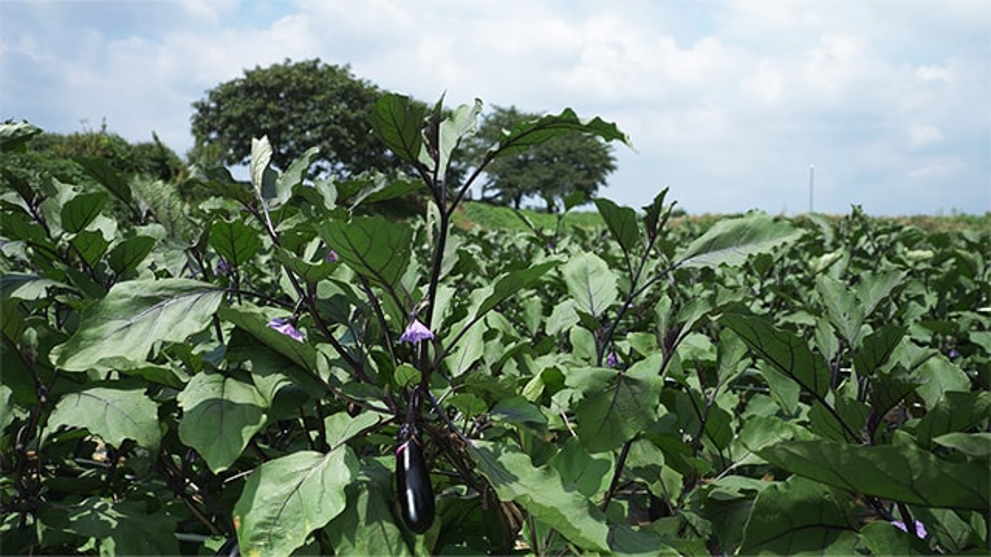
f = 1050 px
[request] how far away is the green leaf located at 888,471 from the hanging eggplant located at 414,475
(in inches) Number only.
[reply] 20.7
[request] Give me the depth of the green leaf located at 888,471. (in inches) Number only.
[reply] 45.6
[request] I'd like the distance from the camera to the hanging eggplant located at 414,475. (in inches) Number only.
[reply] 46.2
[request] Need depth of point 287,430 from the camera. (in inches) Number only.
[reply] 48.3
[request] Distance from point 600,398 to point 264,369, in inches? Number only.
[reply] 15.1
